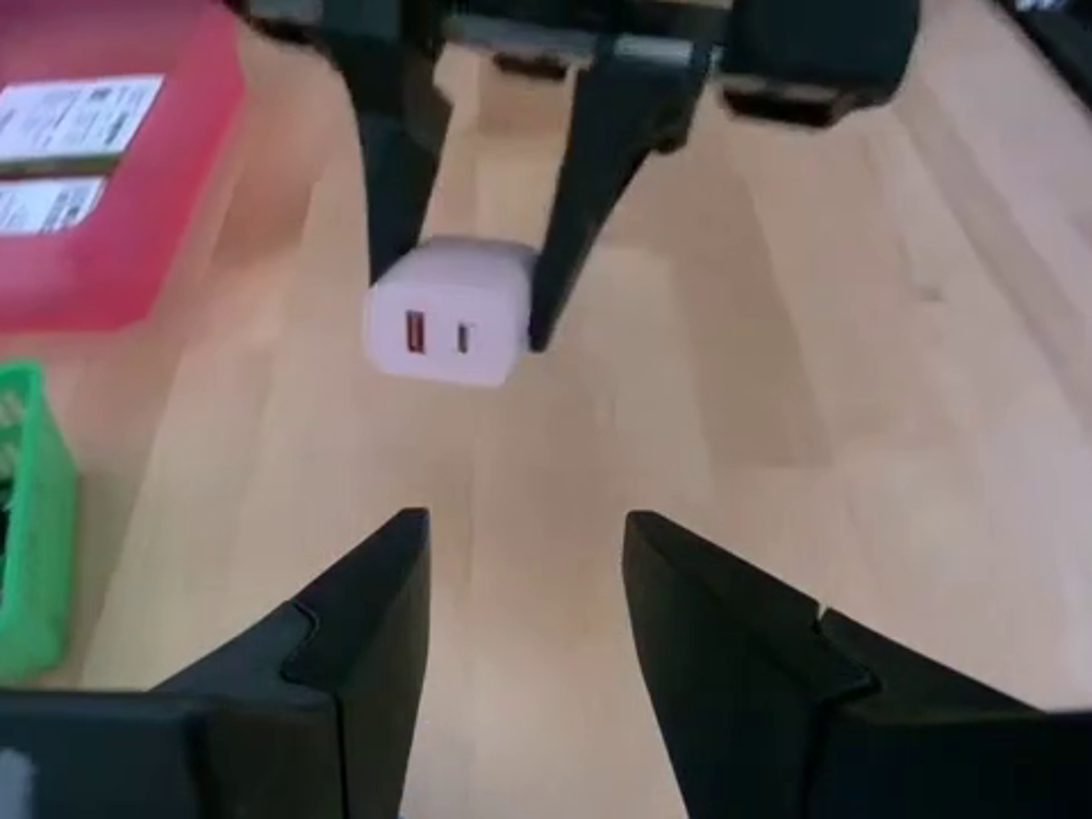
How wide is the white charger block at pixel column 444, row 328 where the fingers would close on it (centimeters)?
4.3 centimeters
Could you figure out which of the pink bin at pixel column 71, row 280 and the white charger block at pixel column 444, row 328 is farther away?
My answer is the pink bin.
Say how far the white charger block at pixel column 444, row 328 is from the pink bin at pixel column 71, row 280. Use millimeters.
Looks like 222 millimeters.
